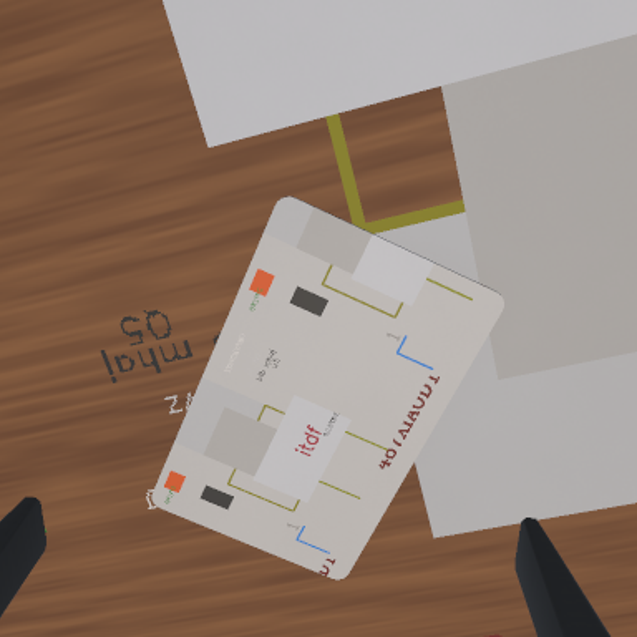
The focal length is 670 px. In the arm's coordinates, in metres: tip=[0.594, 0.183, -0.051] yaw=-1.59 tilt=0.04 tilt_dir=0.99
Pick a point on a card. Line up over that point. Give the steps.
Card: pixel (322, 389)
Where the gripper would land: (305, 410)
Gap right in the image ≈ 0.004 m
Gap up in the image ≈ 0.006 m
Image right, in the arm's axes = (cos(yaw), sin(yaw)) = (cos(-1.59), sin(-1.59)) = (-0.019, -1.000)
Image up, in the arm's axes = (-sin(yaw), cos(yaw)) = (1.000, -0.019)
Move = gap right · image right + gap up · image up = 0.004 · (-0.019, -1.000) + 0.006 · (1.000, -0.019) = (0.006, -0.004) m
Target = tip + move = (0.594, 0.183) + (0.006, -0.004) = (0.600, 0.179) m
Distance to move = √(0.006² + (-0.004)²) = 0.007 m
Lined up before the move (within 0.02 m)? 0.007 < 0.02, so yes
